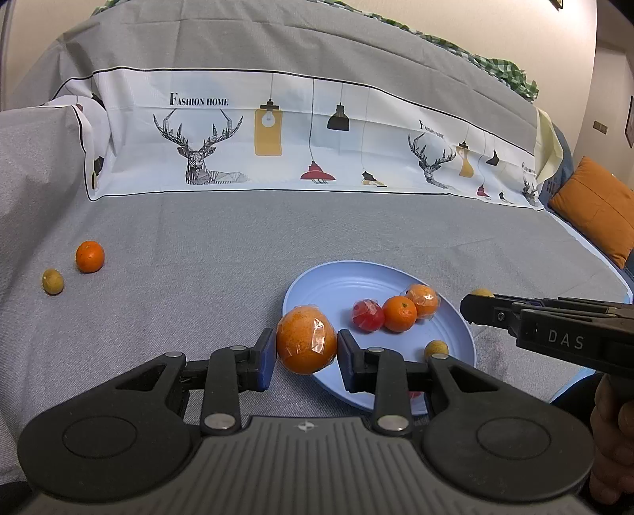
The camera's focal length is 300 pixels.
**Question:** If a curtain were drawn across the photo starting from the right edge, would the loose small orange at 90,256 be hidden before the centre is?
**Answer:** No

**Question:** Poking the wrapped orange at 423,300 so it moves toward the image's vertical centre line: right or left side?
**Answer:** Right

**Question:** If you cut the photo vertically between the loose small orange at 90,256 and the wrapped red fruit at 369,315, would the wrapped red fruit at 369,315 be on the left-hand piece?
**Answer:** No

